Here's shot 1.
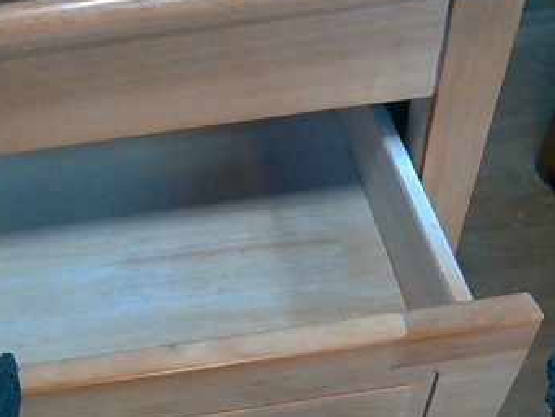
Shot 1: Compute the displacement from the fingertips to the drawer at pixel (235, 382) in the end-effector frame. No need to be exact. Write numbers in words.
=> left two millimetres / down one hundred twenty-two millimetres / forward one hundred twenty-six millimetres
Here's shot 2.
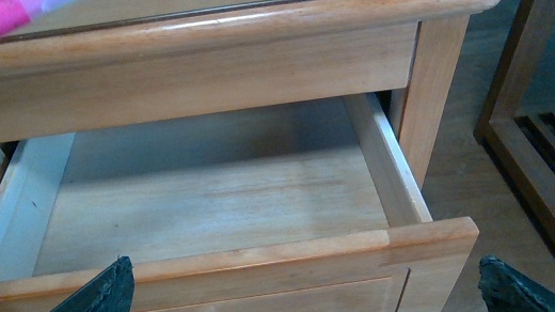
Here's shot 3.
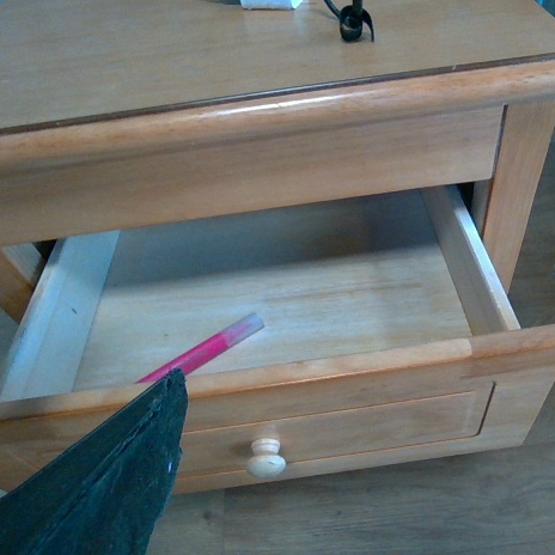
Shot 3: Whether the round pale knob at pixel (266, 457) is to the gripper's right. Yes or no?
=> no
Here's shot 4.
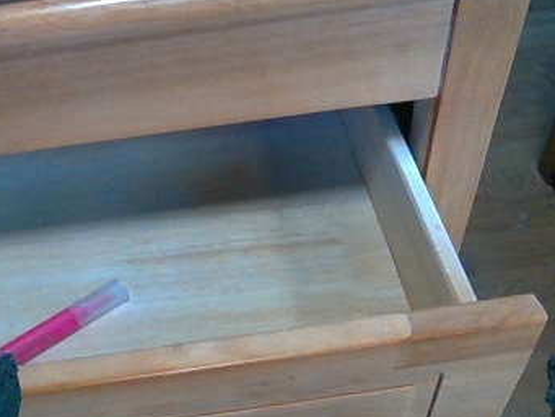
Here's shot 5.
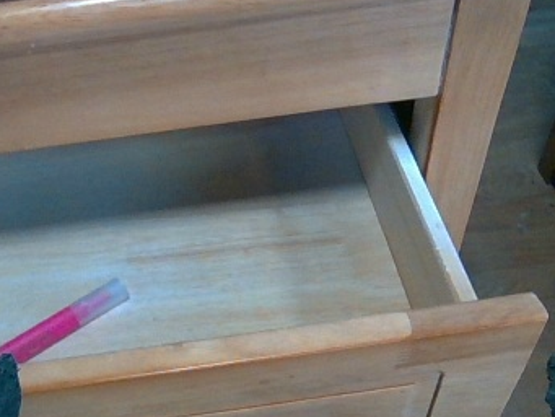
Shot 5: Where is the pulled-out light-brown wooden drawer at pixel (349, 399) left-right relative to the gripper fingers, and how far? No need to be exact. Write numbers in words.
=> right fifty millimetres
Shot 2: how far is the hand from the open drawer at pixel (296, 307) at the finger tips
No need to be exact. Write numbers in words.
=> two hundred eighteen millimetres
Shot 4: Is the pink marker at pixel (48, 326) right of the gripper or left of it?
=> left
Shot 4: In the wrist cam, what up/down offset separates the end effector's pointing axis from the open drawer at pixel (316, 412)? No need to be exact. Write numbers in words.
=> down one hundred fifty-four millimetres
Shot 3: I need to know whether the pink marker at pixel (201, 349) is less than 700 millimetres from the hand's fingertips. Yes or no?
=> yes
